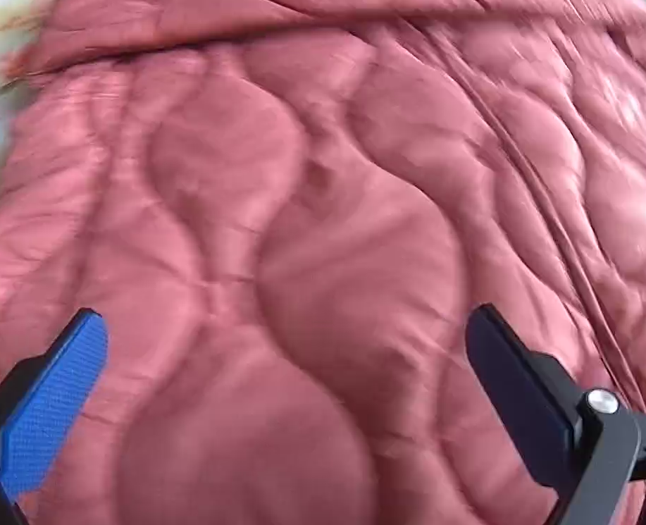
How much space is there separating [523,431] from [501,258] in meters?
0.082

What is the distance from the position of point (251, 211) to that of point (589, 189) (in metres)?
0.149

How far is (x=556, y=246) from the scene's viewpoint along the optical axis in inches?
6.05

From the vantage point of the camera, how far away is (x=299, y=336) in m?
0.138

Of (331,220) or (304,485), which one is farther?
(331,220)

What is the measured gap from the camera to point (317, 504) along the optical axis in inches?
4.24

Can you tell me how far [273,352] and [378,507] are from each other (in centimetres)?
5.8

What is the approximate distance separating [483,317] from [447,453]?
0.043 m

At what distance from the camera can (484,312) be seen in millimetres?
106

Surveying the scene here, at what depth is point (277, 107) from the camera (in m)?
0.199

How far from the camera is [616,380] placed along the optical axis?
4.99 inches

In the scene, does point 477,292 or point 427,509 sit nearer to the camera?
point 427,509

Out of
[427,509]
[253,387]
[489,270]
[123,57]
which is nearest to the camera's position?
[427,509]

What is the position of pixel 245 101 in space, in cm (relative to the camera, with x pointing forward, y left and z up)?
(20.1, 3.8, 7.9)

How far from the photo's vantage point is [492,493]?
0.106 meters

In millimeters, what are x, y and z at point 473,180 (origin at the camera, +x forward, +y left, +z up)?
(171, -63, 32)

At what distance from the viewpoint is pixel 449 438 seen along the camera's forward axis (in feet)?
0.386

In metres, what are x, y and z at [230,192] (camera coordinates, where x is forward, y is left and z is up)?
(0.170, 0.037, 0.028)

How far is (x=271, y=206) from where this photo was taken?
0.543 ft

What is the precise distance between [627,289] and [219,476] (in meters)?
0.160

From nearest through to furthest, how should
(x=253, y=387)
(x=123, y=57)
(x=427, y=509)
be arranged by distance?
(x=427, y=509) < (x=253, y=387) < (x=123, y=57)

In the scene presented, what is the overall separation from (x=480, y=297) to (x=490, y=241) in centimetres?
2.5
